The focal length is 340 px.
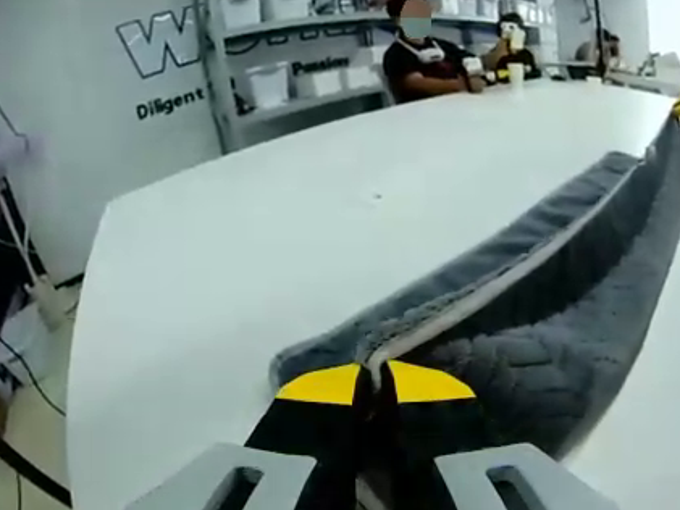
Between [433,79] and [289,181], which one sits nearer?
[289,181]

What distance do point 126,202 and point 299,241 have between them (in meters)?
0.596

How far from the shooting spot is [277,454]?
2.91 inches

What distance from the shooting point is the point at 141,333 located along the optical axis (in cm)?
32.7

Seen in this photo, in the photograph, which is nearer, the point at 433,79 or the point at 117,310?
the point at 117,310

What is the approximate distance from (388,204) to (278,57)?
2488 millimetres

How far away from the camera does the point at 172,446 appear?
210 mm

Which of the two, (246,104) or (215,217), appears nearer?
(215,217)

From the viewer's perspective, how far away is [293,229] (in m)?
0.468

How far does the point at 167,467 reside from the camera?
194mm

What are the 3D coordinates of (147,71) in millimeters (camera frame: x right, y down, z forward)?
(-1417, -1240, 1910)

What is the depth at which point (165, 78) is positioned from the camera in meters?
2.001

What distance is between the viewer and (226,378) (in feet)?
0.873

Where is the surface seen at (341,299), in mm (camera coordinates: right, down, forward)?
(1, 43, 330)

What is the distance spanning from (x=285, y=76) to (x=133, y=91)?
3.711 feet

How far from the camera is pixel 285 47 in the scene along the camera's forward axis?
2.378m

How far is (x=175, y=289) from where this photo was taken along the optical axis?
0.389 metres

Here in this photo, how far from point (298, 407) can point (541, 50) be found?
17.609 feet

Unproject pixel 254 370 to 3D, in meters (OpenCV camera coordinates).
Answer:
(-0.072, 0.098, 0.271)

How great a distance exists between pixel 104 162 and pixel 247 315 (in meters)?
2.417

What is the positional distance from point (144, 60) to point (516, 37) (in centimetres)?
258.9

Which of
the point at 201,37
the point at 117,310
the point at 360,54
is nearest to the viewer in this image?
the point at 117,310

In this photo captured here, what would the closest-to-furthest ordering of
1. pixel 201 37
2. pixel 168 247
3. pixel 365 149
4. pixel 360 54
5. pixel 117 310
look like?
pixel 117 310 → pixel 168 247 → pixel 365 149 → pixel 201 37 → pixel 360 54
